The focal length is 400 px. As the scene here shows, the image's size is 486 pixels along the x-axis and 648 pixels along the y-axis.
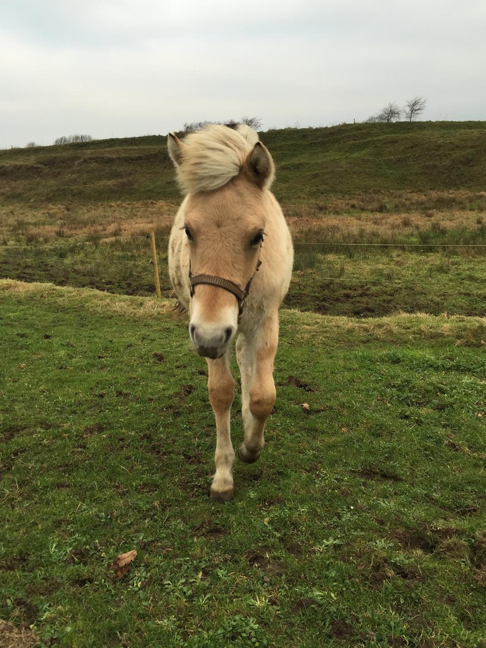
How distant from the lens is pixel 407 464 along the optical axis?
11.7 ft

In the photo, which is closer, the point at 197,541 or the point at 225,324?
the point at 225,324

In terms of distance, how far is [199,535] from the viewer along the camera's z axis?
9.20 ft

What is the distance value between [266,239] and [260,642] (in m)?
2.48

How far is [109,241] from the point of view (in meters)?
18.1

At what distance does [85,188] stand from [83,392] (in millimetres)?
48281

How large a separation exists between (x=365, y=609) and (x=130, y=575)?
54.4 inches

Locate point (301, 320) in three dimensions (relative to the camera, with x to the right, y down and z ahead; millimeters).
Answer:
(1182, -84, 7969)

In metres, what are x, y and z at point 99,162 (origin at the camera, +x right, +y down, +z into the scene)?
(-19.90, -22.34, 54.31)

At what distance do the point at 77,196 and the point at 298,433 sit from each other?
160ft

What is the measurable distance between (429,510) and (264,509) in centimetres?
121

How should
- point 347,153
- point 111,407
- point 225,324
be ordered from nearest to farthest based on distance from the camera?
1. point 225,324
2. point 111,407
3. point 347,153

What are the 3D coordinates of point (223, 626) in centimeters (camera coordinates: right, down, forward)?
(-10, 160, 212)

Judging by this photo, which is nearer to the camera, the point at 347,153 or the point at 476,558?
the point at 476,558

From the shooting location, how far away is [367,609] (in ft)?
7.23

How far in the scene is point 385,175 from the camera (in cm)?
4371

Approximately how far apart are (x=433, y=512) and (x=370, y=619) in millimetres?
1077

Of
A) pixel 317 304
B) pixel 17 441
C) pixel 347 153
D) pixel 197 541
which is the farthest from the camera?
pixel 347 153

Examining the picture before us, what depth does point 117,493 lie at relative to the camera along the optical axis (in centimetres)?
326

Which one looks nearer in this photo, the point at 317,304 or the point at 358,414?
the point at 358,414

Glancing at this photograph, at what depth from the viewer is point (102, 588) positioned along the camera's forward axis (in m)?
2.37

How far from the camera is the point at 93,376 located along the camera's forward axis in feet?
18.4

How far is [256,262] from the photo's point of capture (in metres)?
2.66
